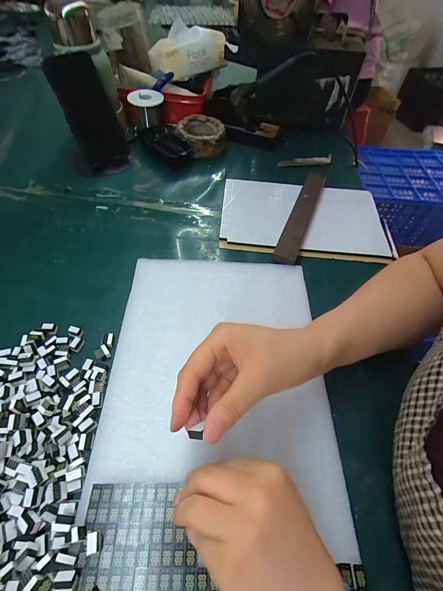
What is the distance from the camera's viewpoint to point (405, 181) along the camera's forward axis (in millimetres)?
1128

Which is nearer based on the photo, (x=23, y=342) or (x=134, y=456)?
(x=134, y=456)

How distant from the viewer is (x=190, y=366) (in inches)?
8.56

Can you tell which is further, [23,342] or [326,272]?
[326,272]

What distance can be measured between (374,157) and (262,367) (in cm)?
128.8

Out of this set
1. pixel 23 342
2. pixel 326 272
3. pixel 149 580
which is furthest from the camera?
pixel 326 272

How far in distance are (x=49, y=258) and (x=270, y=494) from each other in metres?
0.361

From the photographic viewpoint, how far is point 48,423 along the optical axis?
25.4 centimetres

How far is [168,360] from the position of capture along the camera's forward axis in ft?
0.964

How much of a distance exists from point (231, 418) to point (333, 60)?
0.611 metres

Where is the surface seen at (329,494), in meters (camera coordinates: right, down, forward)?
(0.087, 0.161, 0.237)

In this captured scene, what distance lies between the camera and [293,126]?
23.40 inches

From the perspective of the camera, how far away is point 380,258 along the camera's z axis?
0.405 m

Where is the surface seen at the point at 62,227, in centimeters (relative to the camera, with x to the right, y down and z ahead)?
(-22.3, -9.5, 41.1)

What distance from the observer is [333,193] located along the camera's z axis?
48.6cm

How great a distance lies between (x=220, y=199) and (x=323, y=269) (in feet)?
0.633

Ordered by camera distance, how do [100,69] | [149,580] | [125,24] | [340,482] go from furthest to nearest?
[125,24] > [100,69] > [340,482] > [149,580]

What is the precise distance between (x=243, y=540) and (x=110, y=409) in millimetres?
156

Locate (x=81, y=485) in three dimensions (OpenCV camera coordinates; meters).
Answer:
(-0.111, 0.150, 0.231)

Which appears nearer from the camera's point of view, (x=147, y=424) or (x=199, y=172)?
(x=147, y=424)

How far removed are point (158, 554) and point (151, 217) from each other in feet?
1.243

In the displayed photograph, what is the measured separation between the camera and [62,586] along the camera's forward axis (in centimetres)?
18.7

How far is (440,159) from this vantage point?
47.19 inches
